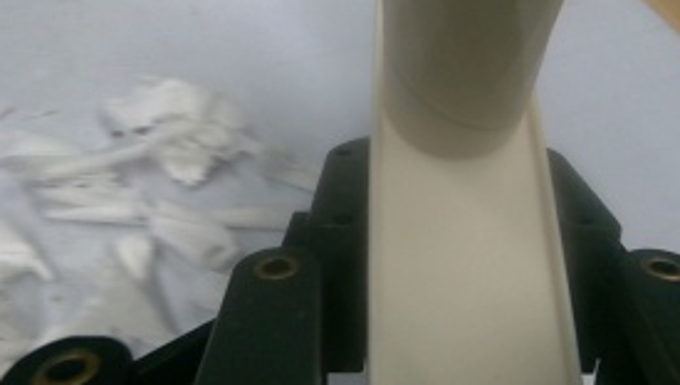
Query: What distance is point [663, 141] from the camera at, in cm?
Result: 21.7
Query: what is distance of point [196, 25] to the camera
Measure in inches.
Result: 7.9
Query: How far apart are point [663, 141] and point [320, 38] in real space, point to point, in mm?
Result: 152
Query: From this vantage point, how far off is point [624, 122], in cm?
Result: 21.9
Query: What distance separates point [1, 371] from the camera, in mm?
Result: 130
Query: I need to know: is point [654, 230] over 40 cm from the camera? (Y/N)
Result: N
